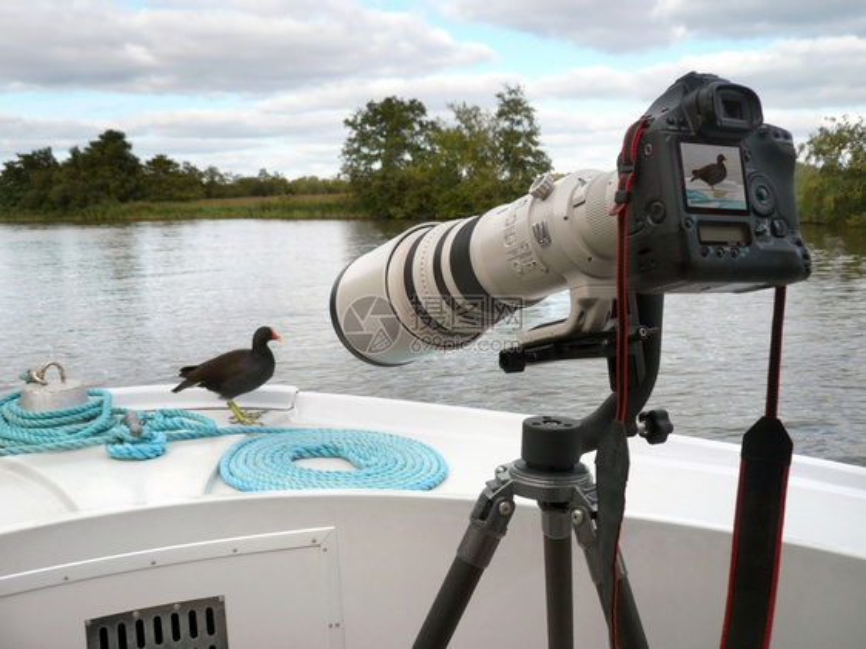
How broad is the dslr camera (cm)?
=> 13
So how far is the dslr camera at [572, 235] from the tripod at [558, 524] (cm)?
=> 25
